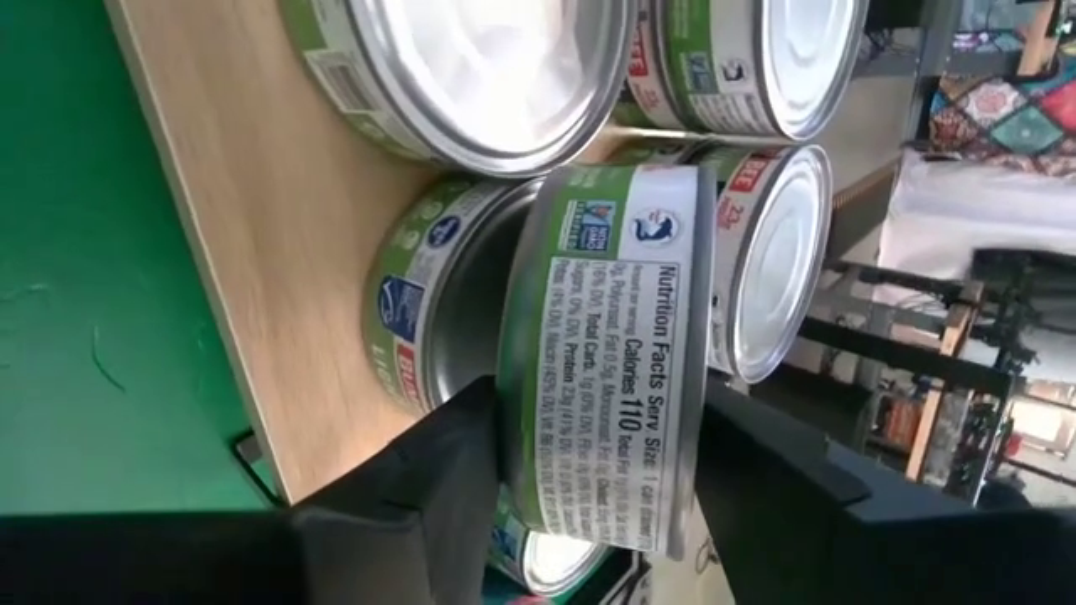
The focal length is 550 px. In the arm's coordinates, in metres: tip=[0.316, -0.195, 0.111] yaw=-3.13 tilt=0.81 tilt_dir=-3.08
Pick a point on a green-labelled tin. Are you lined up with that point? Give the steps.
Green-labelled tin: pixel (614, 303)
Going straight down, the gripper lands at: (467, 342)
Error right in the image ≈ -0.008 m (measured parallel to the ground, though from here the point appears right of the landing spot)
Error up in the image ≈ 0.024 m
Image right, in the arm's axes = (cos(yaw), sin(yaw)) = (cos(-3.13), sin(-3.13)) = (-1.000, -0.012)
Image up, in the arm's axes = (-sin(yaw), cos(yaw)) = (0.012, -1.000)
Move = error right · image right + error up · image up = -0.008 · (-1.000, -0.012) + 0.024 · (0.012, -1.000) = (0.008, -0.024) m
Target = tip + move = (0.316, -0.195) + (0.008, -0.024) = (0.324, -0.219) m
Length of the move = √(0.008² + (-0.024)²) = 0.025 m
Lined up (within 0.02 m)? 0.025 ≥ 0.02, so no
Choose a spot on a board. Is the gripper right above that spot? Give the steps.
Board: pixel (221, 200)
Going straight down, the gripper lands at: (467, 342)
Error right in the image ≈ -0.040 m
Error up in the image ≈ 0.036 m
Image right, in the arm's axes = (cos(yaw), sin(yaw)) = (cos(-3.13), sin(-3.13)) = (-1.000, -0.012)
Image up, in the arm's axes = (-sin(yaw), cos(yaw)) = (0.012, -1.000)
Move = error right · image right + error up · image up = -0.040 · (-1.000, -0.012) + 0.036 · (0.012, -1.000) = (0.040, -0.036) m
Target = tip + move = (0.316, -0.195) + (0.040, -0.036) = (0.356, -0.231) m
Length of the move = √(0.040² + (-0.036)²) = 0.054 m
Lined up (within 0.02 m)? 0.054 ≥ 0.02, so no
